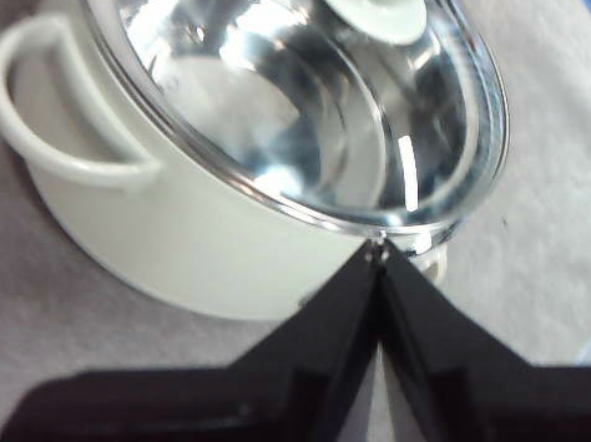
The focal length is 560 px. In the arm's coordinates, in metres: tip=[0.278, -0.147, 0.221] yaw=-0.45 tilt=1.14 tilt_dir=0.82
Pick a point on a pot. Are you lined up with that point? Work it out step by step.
Pot: pixel (193, 218)
Going straight down, the gripper lands at: (138, 438)
Error right in the picture ≈ -0.022 m (measured parallel to the ground, though from here the point appears right of the landing spot)
Error up in the picture ≈ 0.056 m
Picture right, in the arm's axes = (cos(yaw), sin(yaw)) = (cos(-0.45), sin(-0.45)) = (0.900, -0.435)
Picture up, in the arm's axes = (-sin(yaw), cos(yaw)) = (0.435, 0.900)
Move = error right × picture right + error up × picture up = -0.022 × (0.900, -0.435) + 0.056 × (0.435, 0.900) = (0.005, 0.060) m
Target = tip + move = (0.278, -0.147) + (0.005, 0.060) = (0.283, -0.087) m
Distance to move = √(0.005² + 0.060²) = 0.060 m
Lined up (within 0.02 m)? 0.060 ≥ 0.02, so no
